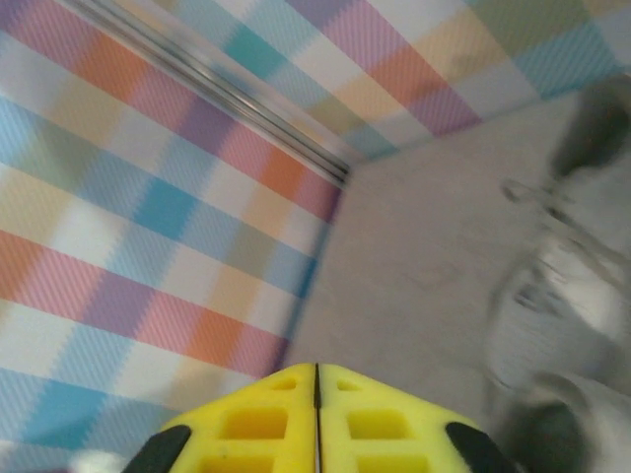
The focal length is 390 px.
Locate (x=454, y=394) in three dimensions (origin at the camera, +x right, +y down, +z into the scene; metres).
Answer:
(0.156, 0.171, 0.420)

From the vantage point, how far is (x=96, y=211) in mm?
607

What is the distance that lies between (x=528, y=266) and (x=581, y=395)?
0.12m

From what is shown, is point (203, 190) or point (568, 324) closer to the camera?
point (568, 324)

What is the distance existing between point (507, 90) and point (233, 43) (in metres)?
0.42

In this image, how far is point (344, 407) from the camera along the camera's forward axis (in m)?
0.07

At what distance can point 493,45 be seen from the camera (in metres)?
0.46

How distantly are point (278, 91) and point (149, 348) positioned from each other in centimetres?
49.6

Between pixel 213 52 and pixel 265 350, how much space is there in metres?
0.55

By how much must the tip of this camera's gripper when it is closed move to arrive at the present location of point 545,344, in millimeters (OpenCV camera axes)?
(189, 52, 219)

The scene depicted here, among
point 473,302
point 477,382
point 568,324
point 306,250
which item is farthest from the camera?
point 306,250

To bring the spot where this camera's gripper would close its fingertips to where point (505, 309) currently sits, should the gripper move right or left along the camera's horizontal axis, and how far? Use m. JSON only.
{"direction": "right", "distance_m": 0.176}

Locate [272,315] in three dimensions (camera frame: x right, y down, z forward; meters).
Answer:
(-0.076, 0.154, 0.767)

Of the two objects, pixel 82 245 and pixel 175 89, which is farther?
pixel 175 89

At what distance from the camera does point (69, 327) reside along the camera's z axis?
578 millimetres

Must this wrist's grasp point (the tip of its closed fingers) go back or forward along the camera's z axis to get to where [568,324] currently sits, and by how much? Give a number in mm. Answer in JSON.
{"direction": "forward", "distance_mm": 208}

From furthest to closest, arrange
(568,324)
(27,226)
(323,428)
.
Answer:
(27,226) → (568,324) → (323,428)

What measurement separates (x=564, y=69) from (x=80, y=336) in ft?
2.46

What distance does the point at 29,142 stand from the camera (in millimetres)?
564

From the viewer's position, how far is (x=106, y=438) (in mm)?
596

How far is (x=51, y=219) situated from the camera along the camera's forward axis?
0.57m

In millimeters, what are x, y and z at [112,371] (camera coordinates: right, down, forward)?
(-312, 212, 606)

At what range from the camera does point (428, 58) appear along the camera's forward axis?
1.677ft

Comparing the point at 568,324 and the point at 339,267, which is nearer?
the point at 568,324

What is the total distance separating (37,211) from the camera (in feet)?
1.85

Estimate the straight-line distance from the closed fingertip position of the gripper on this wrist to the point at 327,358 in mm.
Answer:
545

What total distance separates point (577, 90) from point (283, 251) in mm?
541
